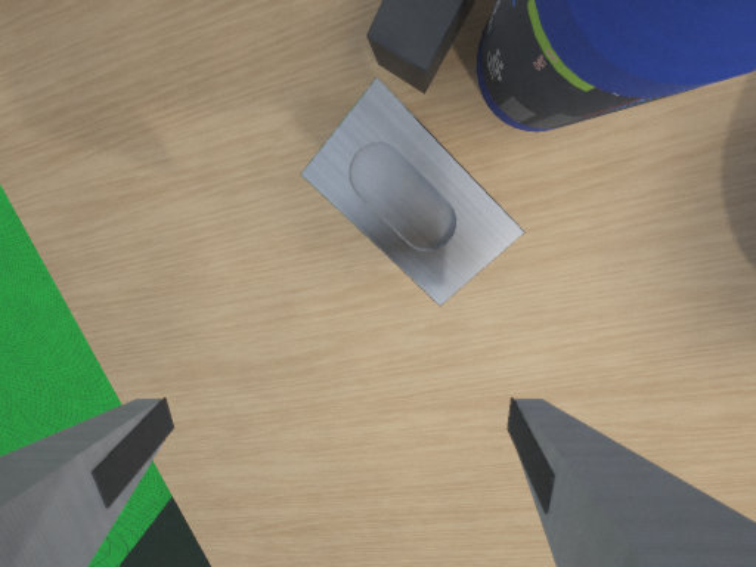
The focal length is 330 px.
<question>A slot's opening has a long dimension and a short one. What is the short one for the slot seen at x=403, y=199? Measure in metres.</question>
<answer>0.02</answer>
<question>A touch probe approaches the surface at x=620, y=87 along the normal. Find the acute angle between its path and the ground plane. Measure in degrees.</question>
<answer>0</answer>
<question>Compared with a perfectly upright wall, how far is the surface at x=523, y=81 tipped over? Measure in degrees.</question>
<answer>0</answer>
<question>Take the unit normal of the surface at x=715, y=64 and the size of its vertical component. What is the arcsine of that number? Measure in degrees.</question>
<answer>34</answer>
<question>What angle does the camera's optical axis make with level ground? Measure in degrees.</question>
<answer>70</answer>
